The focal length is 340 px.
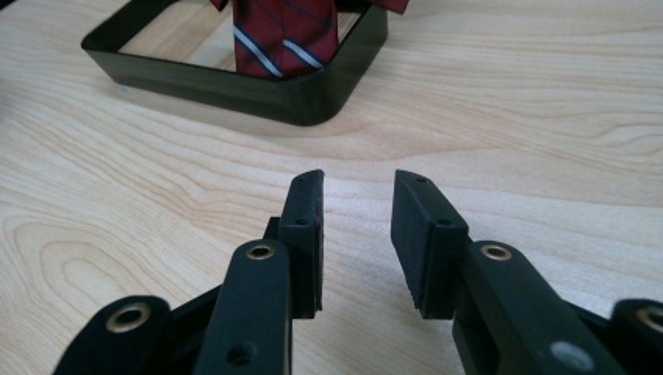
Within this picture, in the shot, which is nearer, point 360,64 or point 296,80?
point 296,80

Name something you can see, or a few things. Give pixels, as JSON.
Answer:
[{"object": "tie", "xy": [285, 30]}]

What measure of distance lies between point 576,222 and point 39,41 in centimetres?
46.1

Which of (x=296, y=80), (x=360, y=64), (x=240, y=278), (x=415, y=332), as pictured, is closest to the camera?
(x=240, y=278)

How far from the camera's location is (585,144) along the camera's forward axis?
138 millimetres

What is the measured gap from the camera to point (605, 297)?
4.20 inches

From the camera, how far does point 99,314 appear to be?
0.057 metres

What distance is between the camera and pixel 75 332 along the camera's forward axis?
14.3cm

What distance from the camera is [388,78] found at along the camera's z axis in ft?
0.609

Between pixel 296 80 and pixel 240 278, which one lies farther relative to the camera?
pixel 296 80

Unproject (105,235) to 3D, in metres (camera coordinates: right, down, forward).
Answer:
(-0.113, 0.024, 0.169)

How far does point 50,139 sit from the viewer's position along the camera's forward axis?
0.757 ft

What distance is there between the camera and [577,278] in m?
0.111

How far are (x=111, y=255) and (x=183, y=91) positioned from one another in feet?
0.345

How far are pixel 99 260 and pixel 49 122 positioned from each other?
149mm

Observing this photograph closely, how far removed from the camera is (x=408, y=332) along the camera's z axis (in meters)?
0.114

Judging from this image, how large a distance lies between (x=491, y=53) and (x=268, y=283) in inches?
6.90

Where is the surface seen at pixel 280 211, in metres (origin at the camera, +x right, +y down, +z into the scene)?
(-0.022, 0.011, 0.153)
